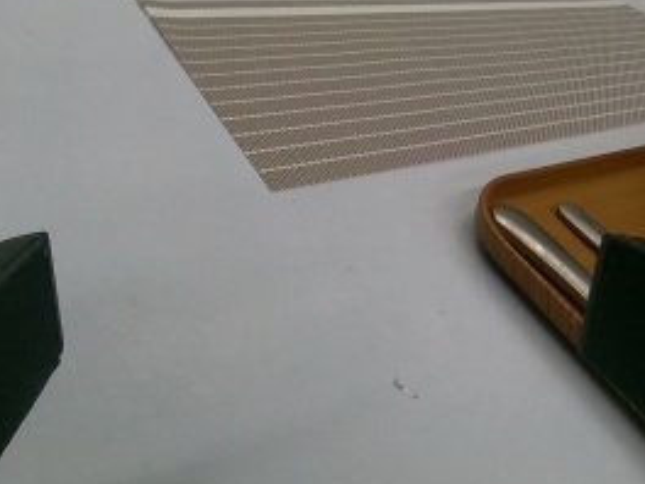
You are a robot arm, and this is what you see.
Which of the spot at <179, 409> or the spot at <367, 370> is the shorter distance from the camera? The spot at <179, 409>
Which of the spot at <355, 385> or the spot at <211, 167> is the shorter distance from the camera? The spot at <355, 385>
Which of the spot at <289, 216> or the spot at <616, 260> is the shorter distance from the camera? The spot at <616, 260>
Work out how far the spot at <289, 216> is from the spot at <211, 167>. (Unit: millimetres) About 40 mm
